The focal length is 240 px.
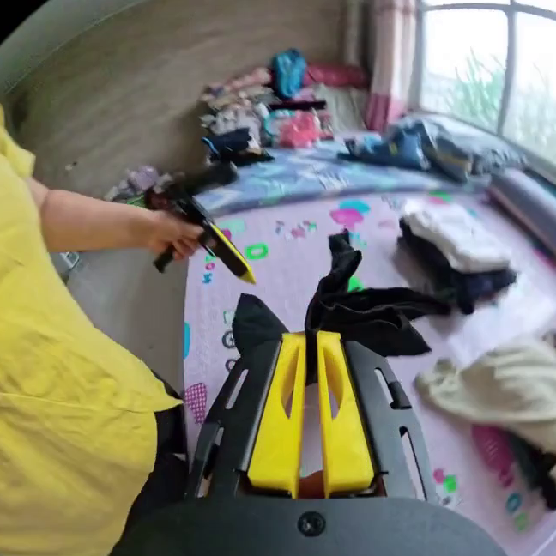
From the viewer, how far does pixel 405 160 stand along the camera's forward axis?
1.246 m

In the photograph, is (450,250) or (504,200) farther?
(504,200)

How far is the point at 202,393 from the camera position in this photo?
1.739ft

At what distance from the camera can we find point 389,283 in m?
0.707

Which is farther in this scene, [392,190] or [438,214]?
[392,190]

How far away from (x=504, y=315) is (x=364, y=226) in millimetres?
624

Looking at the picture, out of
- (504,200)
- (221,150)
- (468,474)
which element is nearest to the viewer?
(468,474)

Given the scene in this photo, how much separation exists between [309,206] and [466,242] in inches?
27.65

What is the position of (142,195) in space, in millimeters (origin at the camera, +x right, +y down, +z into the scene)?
(-1829, -1184, 3005)

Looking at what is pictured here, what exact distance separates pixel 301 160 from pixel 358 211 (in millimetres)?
700

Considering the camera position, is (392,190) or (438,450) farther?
(392,190)

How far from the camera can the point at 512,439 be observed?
0.968 feet

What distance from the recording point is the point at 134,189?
2985 millimetres

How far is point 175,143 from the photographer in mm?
2912

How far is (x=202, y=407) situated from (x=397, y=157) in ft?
5.058

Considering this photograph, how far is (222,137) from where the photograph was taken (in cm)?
145.0

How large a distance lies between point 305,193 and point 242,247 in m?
0.434

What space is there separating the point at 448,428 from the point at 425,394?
98 mm

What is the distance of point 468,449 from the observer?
0.323 meters

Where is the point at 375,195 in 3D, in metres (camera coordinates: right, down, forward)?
(0.480, -0.444, 1.166)

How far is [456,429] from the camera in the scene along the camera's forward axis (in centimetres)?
36.2

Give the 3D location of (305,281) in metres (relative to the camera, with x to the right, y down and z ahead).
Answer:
(0.083, 0.011, 0.757)

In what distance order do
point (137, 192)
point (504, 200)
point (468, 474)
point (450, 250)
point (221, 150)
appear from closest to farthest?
point (468, 474) → point (450, 250) → point (504, 200) → point (221, 150) → point (137, 192)
